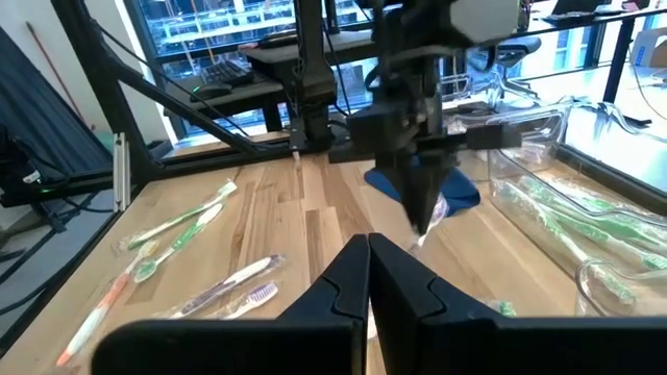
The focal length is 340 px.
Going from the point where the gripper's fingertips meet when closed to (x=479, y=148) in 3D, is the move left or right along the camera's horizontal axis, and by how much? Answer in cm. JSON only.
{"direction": "right", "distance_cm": 10.1}

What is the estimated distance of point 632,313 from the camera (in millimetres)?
283

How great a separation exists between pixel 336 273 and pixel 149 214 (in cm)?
57.7

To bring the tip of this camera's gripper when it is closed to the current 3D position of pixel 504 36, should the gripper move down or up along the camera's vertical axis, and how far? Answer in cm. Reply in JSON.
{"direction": "up", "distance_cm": 12.8}

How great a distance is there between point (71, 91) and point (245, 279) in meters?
3.54

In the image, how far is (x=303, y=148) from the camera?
679 millimetres

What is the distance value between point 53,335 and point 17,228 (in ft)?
9.23

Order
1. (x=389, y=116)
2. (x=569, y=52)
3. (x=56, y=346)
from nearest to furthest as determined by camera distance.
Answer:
(x=389, y=116) < (x=56, y=346) < (x=569, y=52)

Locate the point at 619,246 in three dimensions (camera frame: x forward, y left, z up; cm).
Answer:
(34.0, -28.3, -6.0)

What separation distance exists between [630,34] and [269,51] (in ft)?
9.26

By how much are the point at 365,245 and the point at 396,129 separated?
0.18 metres

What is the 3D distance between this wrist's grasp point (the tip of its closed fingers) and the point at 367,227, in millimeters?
340

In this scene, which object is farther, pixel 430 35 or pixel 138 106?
pixel 138 106

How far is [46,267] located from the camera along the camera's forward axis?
1.90 metres

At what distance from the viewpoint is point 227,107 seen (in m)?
0.99

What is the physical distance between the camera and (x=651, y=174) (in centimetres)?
42.7

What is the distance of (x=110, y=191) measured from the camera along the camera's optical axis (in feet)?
2.19

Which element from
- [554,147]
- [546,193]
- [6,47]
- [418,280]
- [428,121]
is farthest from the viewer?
[6,47]

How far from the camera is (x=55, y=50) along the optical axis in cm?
279.8

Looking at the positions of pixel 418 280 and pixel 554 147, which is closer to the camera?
pixel 418 280

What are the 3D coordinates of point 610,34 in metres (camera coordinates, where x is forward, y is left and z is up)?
(3.433, -2.756, 1.557)

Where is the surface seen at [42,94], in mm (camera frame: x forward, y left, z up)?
(2449, 2180, 677)

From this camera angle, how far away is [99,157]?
2.84 metres

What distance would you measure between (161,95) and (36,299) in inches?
14.52

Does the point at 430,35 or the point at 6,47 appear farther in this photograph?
the point at 6,47

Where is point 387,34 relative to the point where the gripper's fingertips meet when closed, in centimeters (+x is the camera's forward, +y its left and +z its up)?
(19.5, -3.1, 15.5)

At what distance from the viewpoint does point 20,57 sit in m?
2.38
